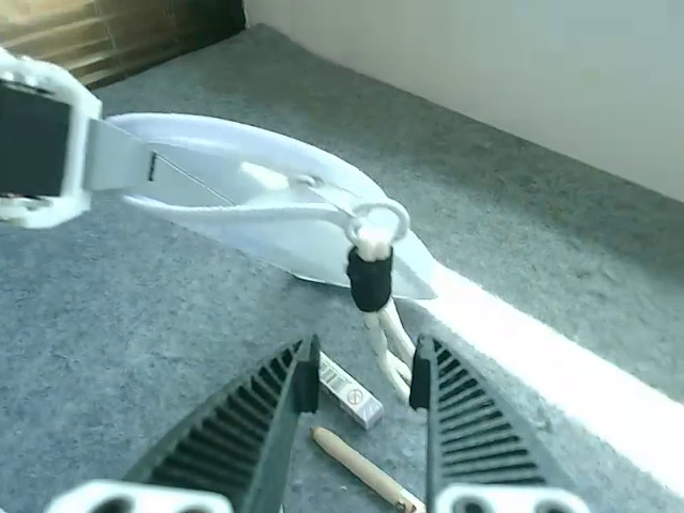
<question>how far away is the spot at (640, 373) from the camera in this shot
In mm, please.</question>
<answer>I'd estimate 320mm.</answer>
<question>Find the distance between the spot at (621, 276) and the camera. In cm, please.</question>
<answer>Depth: 37.6cm.</answer>
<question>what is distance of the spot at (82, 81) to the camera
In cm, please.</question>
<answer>About 63.1cm from the camera.</answer>
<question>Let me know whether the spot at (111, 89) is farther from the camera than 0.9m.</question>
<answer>No</answer>
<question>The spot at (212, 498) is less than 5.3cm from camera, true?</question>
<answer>No</answer>
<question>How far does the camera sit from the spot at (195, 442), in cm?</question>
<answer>8.7cm or so.</answer>
